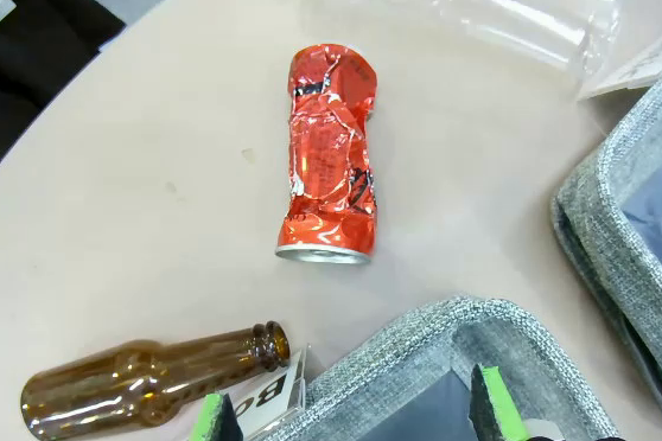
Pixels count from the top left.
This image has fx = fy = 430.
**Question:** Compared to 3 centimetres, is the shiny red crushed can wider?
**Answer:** yes

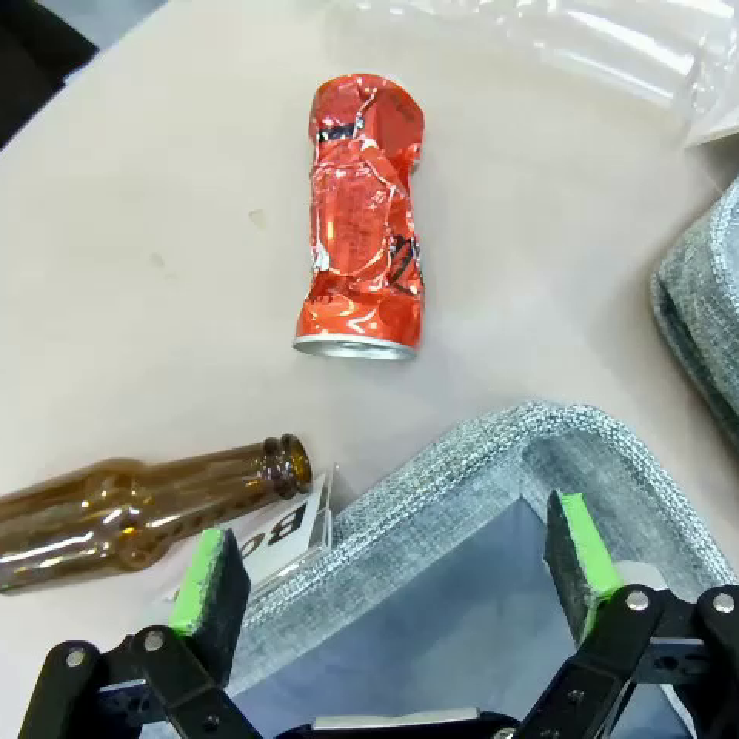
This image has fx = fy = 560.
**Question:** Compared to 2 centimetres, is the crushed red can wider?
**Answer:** yes

